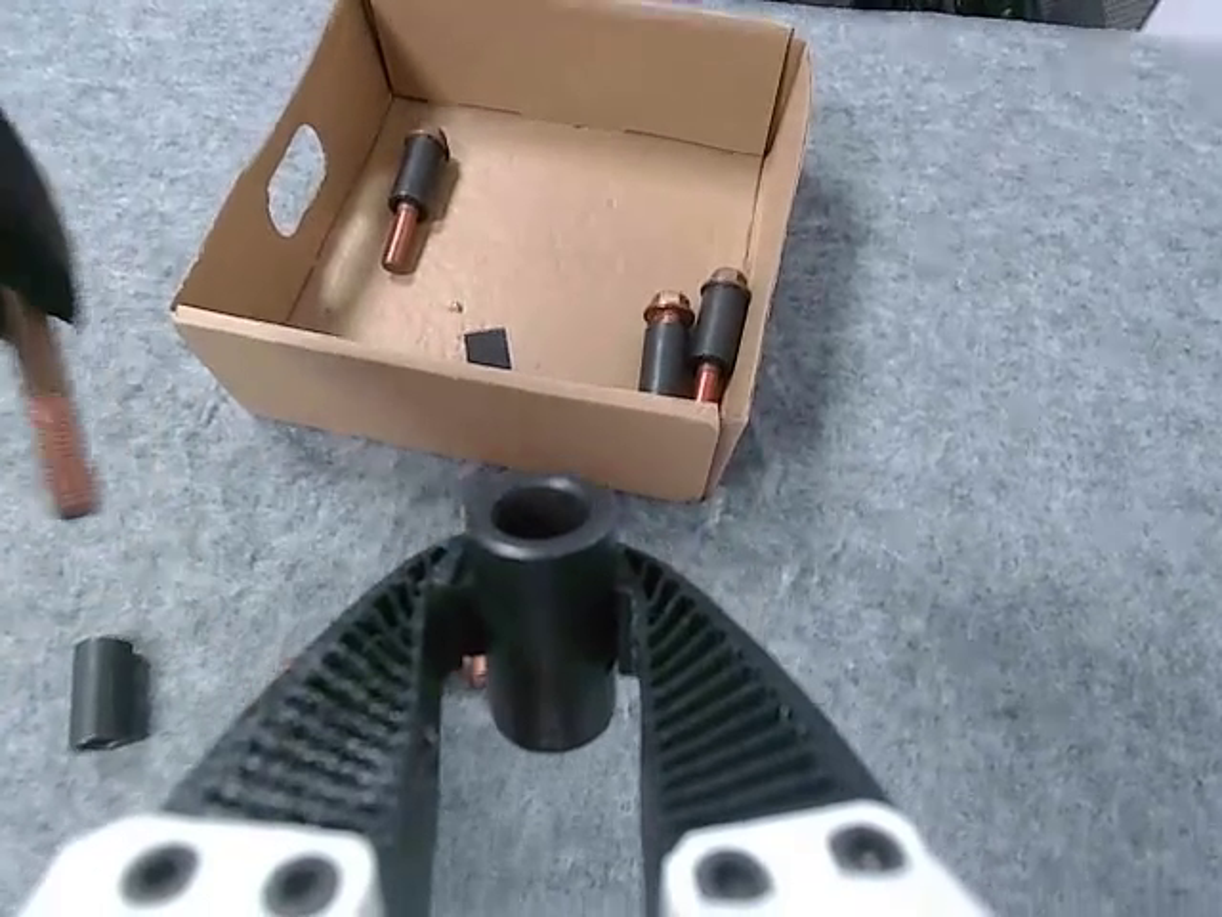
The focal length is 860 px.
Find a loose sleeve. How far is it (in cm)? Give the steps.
Pixel: (109, 692)
Opposite edges: (110, 637), (110, 747)
Apparent span = 747 - 637 = 110 px
Physical span ≈ 3.6 cm
Distance from the camera = focal length * physical span / apparent span = 860 * 3.6 / 110 = 28.1 cm
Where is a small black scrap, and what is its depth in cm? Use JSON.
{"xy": [487, 344], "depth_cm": 34.9}
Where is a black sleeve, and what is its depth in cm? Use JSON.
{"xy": [543, 631], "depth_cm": 11.9}
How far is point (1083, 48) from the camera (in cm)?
42.2
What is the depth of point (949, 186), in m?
0.386
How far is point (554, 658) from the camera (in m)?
0.122
